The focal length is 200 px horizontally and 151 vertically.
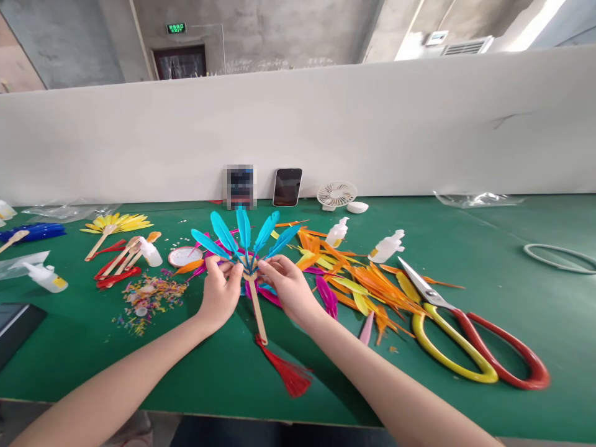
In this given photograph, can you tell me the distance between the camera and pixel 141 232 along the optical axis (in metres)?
0.435

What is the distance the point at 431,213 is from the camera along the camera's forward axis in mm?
766

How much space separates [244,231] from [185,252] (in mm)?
188

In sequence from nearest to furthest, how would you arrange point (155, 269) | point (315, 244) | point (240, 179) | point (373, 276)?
point (155, 269), point (373, 276), point (315, 244), point (240, 179)

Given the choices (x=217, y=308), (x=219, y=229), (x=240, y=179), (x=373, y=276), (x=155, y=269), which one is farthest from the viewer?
(x=240, y=179)

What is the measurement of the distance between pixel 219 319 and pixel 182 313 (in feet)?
0.313

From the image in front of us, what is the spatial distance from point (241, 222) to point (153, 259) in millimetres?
210

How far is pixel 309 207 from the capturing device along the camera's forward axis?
2.274ft

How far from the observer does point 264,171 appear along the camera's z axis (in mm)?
665

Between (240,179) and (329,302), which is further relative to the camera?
(240,179)

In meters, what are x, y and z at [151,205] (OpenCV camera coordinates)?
(-0.474, -0.084, 0.559)

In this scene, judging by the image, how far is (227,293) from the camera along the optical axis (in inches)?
10.09

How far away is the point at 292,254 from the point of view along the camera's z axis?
0.463 m

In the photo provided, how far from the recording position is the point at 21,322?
0.589 feet

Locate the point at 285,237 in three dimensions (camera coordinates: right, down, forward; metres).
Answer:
(-0.020, 0.030, 0.348)

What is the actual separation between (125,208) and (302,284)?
62.2 centimetres

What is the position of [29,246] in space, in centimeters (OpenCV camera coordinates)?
(-66.7, 7.8, 30.3)

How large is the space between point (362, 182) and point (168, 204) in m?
0.660

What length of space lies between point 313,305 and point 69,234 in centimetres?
63.6

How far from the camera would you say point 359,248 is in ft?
1.735

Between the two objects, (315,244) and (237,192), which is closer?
(315,244)

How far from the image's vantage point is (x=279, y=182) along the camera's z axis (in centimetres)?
132.3
